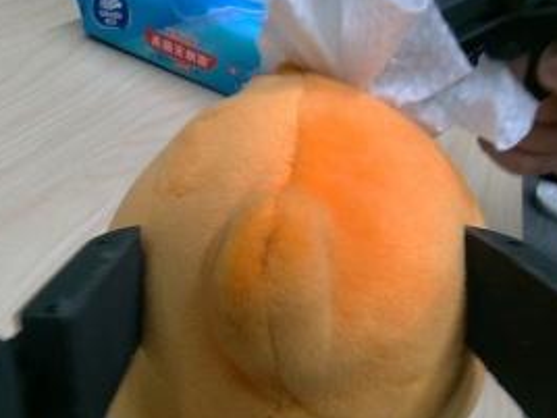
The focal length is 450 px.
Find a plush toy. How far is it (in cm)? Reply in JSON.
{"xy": [306, 371], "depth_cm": 7.5}
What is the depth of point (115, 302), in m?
0.078
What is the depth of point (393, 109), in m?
0.119
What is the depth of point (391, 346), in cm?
7.7
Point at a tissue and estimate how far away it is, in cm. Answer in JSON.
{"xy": [356, 28], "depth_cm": 10.6}
